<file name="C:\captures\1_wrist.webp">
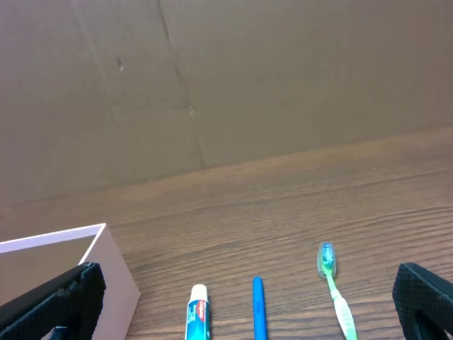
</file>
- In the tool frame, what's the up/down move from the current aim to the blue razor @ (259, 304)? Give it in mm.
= 170 down
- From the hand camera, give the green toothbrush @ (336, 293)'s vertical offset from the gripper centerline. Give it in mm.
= 159 down
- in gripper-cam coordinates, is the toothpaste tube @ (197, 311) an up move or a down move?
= down
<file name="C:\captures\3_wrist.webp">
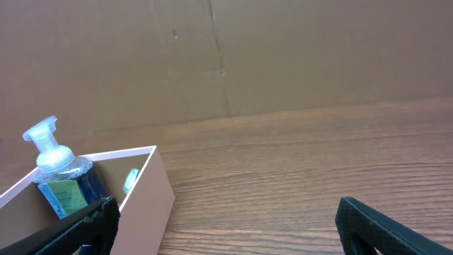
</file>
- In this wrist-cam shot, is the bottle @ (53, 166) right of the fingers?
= no
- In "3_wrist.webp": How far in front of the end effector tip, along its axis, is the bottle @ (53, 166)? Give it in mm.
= 184
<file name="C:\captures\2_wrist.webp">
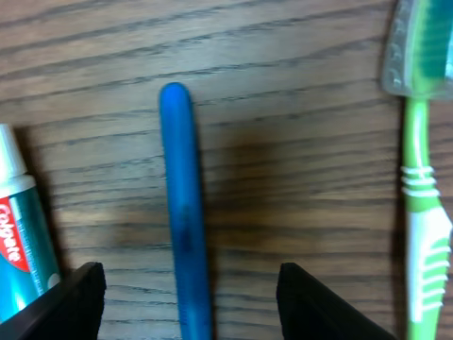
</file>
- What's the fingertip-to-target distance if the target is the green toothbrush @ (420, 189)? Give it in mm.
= 79
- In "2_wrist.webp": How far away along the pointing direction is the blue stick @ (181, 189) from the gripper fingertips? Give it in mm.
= 14
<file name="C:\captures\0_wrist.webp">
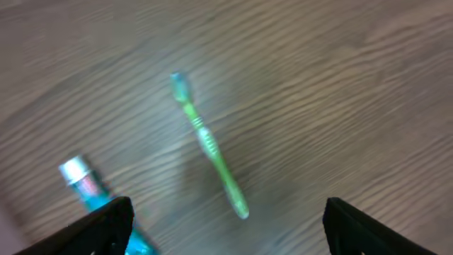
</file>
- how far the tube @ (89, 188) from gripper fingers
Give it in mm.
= 203
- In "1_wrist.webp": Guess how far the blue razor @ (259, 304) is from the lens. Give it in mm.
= 295
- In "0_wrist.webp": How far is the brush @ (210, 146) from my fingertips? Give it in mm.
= 166
